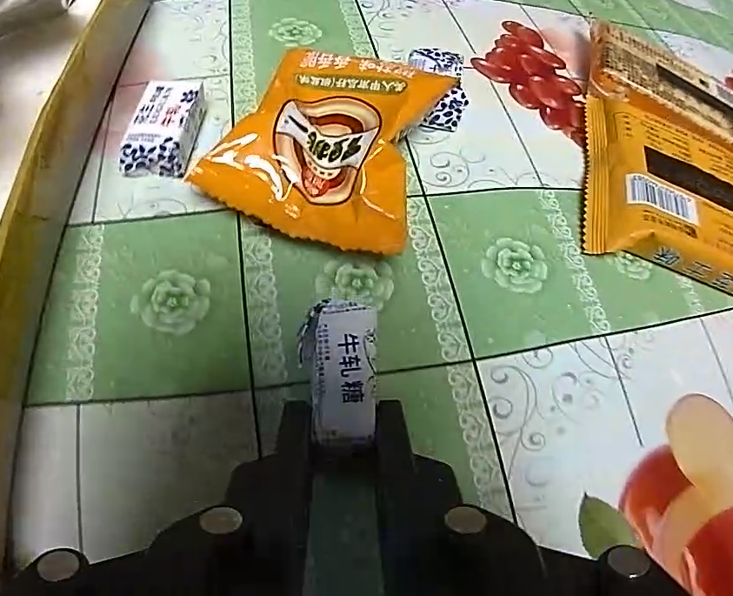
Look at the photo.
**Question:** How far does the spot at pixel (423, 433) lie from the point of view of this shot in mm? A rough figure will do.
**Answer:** The depth is 134 millimetres.

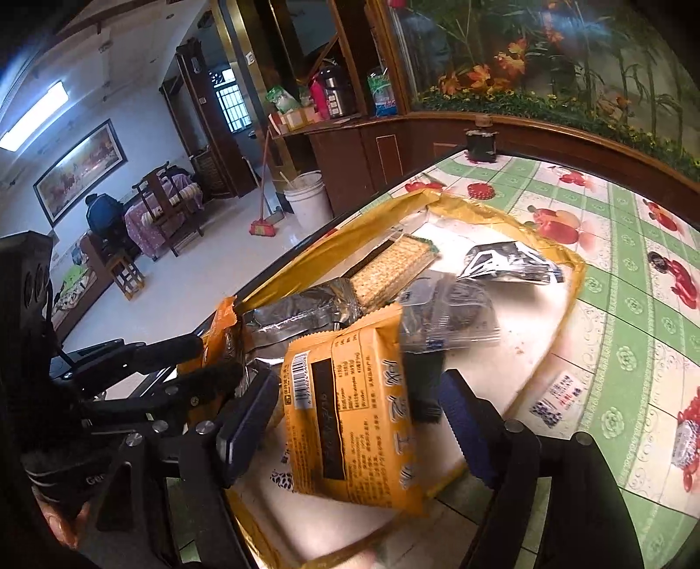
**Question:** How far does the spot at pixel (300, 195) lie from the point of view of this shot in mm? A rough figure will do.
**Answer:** The depth is 1723 millimetres.

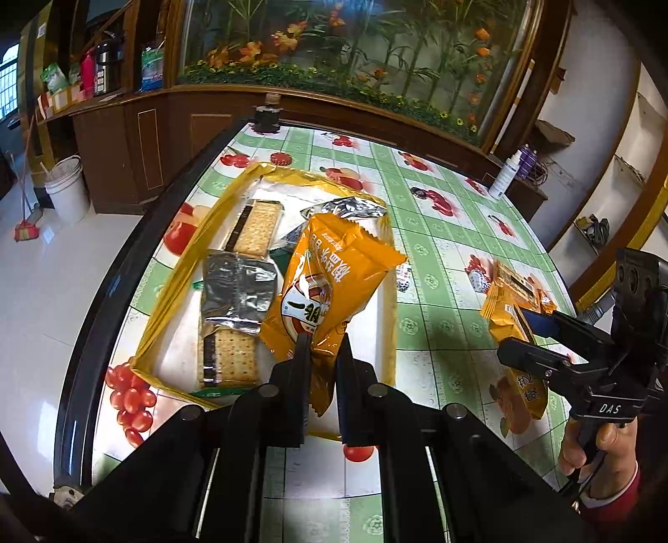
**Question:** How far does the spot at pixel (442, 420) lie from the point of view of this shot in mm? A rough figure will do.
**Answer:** The depth is 64 millimetres.

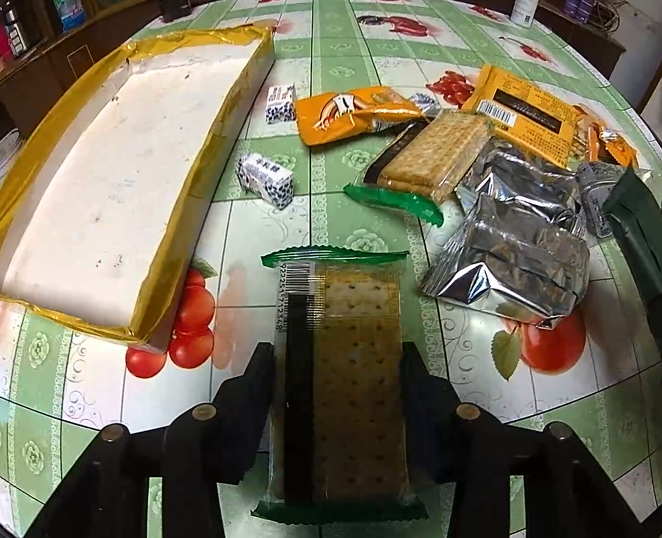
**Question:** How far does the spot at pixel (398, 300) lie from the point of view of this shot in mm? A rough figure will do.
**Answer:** The depth is 119 millimetres.

